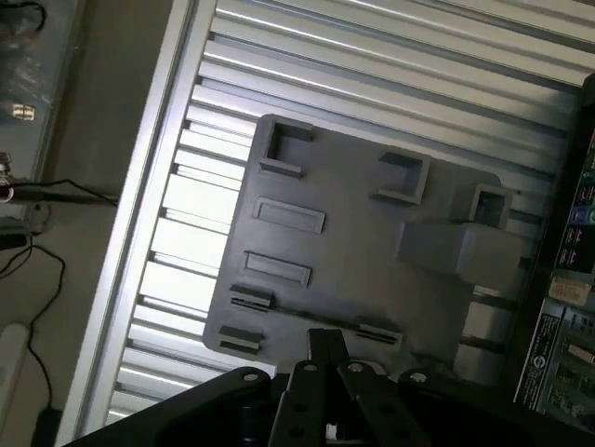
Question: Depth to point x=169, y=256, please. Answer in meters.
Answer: 0.32 meters

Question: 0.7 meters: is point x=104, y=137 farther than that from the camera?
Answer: yes

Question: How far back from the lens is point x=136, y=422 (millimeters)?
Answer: 78 millimeters

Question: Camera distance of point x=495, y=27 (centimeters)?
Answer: 32 centimeters

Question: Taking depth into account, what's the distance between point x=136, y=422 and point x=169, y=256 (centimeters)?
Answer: 26 centimeters

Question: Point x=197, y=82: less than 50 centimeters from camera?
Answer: yes

